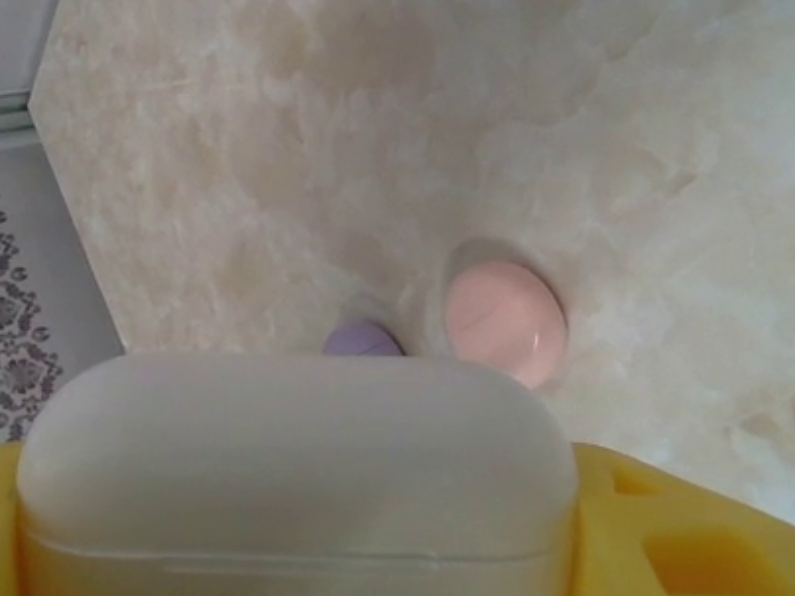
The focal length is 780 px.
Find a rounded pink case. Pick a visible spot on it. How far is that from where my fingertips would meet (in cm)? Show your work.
Where the fingertips would meet: pixel (298, 495), depth ≈ 9.3 cm
Rounded pink case: pixel (504, 321), depth ≈ 27.6 cm
Ahead = object depth − fingertip depth = 27.6 − 9.3 = 18.3 cm
Right of the fingertips ≈ 7.5 cm
Down from the fingertips ≈ 0.7 cm
Distance = √(ahead² + right² + down²) = √(18.3² + 7.5² + 0.7²) = 19.8 cm
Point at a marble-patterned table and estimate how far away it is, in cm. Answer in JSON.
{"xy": [609, 18], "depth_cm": 24.1}
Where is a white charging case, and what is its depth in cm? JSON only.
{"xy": [294, 512], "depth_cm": 6.8}
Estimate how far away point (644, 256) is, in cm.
24.8
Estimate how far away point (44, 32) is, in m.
0.663
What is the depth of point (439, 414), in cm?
7.2
